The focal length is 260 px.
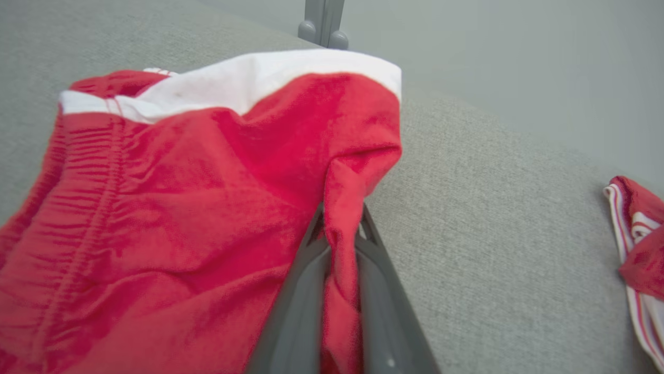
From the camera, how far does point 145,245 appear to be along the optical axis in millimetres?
105

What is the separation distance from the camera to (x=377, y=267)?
7.1 centimetres

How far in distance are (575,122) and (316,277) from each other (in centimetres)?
66.9

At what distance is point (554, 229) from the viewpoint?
0.564 feet

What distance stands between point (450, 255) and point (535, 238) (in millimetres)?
66

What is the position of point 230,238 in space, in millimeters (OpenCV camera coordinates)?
(-40, 21, 104)

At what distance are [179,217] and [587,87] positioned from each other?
651 mm

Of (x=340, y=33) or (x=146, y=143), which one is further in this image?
(x=340, y=33)

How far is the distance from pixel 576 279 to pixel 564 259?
0.013 metres

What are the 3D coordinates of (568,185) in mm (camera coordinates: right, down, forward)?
(187, -1, 203)

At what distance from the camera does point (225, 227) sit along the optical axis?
0.105 m

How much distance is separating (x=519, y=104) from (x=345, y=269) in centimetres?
60.7

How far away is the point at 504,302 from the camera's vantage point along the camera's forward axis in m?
0.136

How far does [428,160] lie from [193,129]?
0.484 ft

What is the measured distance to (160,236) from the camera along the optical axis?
0.106 meters

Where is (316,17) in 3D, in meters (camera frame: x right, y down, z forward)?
(-0.032, -0.344, 0.524)

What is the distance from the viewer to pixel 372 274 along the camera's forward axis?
2.74 inches

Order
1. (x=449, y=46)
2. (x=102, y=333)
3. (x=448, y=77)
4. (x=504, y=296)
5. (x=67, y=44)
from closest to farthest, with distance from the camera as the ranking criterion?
1. (x=102, y=333)
2. (x=504, y=296)
3. (x=67, y=44)
4. (x=449, y=46)
5. (x=448, y=77)

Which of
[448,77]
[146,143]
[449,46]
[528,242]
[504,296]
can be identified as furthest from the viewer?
[448,77]

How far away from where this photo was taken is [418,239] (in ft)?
0.481

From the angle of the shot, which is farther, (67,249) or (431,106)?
(431,106)

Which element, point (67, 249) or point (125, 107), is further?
point (125, 107)

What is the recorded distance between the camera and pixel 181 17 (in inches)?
9.28
